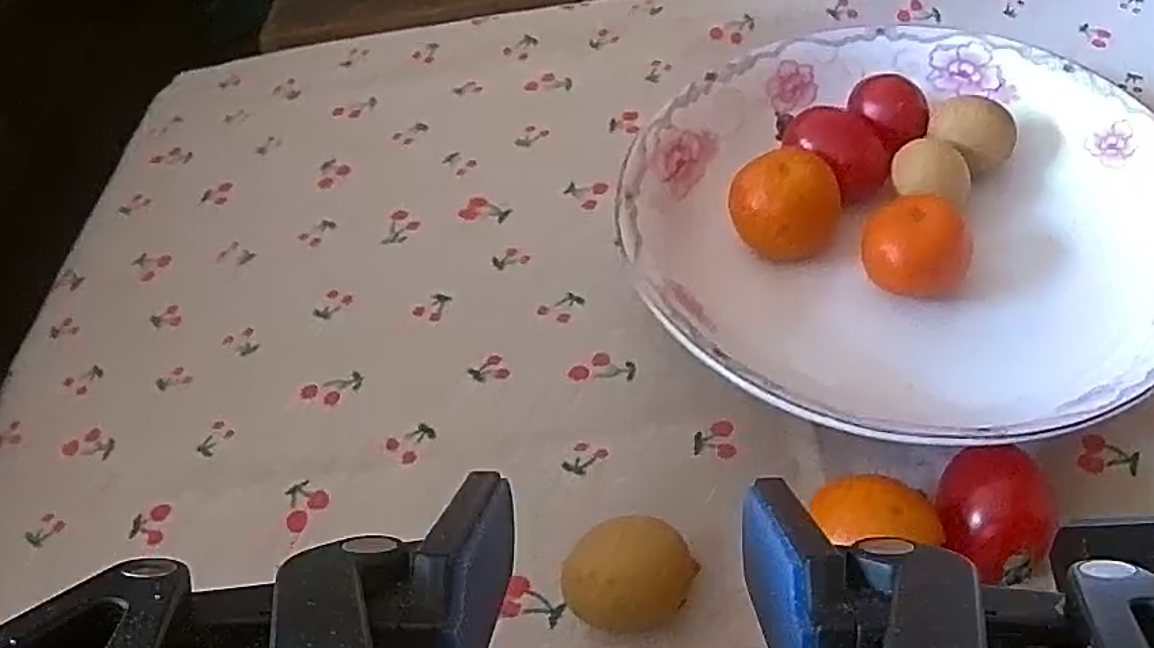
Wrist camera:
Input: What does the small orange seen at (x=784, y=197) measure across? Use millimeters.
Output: 34mm
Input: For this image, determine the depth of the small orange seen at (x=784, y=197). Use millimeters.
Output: 299mm
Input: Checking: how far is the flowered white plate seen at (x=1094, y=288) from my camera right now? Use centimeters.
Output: 29.2cm
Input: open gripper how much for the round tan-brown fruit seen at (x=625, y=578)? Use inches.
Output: 1.2in
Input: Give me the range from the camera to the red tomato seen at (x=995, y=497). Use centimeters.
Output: 22.6cm
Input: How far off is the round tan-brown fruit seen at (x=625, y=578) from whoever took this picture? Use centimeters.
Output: 22.6cm
